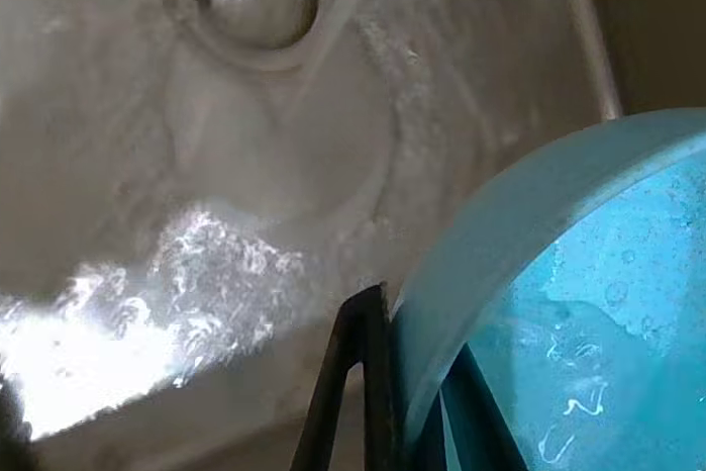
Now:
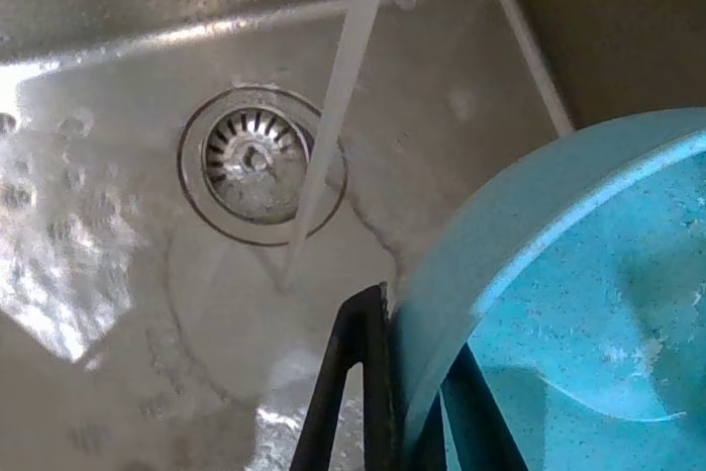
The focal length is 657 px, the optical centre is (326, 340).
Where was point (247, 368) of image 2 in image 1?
[246, 205]
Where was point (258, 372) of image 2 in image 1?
[256, 210]
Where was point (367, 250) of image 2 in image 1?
[364, 80]
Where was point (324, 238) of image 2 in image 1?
[320, 66]
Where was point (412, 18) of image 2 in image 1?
out of view
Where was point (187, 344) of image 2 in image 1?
[182, 179]
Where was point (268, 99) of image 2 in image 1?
out of view
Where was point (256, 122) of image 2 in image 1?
out of view
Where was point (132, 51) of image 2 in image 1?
out of view
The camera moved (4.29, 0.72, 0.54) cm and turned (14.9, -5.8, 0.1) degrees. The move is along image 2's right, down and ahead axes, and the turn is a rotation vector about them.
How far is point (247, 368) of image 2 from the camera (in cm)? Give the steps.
Same point in image 1: (246, 205)
Lens distortion: small
With the camera's turn undone = (246, 205) rotated by (-14.9, 5.8, -0.1) degrees = (314, 378)
Shift in x = 314 - 247 = 67 px
Pixels from centre = 314 - 326 = -12 px
Depth = (focal length * move right - pixels from centre * move ahead) / shift = (657 * 4.29 - (-12) * 0.54) / 67 = (2818.53 - (-6.48)) / 67 = 2825.01 / 67 = 42.2 cm
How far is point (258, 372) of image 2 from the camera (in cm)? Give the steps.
Same point in image 1: (256, 210)
Lens distortion: small
With the camera's turn undone = (256, 210) rotated by (-14.9, 5.8, -0.1) degrees = (324, 383)
Shift in x = 324 - 258 = 66 px
Pixels from centre = 324 - 326 = -2 px
Depth = (focal length * move right - pixels from centre * move ahead) / shift = (657 * 4.29 - (-2) * 0.54) / 66 = (2818.53 - (-1.08)) / 66 = 2819.61 / 66 = 42.7 cm
